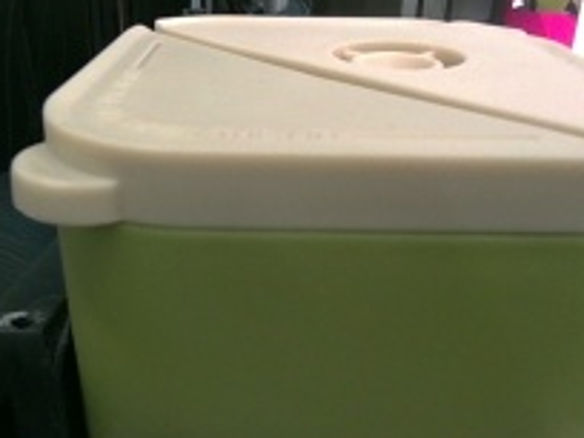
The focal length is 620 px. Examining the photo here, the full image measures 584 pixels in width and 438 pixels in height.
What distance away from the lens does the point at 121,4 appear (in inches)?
49.29

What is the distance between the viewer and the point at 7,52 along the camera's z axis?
183.3 cm

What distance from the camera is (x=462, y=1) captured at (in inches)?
119.15

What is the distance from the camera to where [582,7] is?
4.064 feet
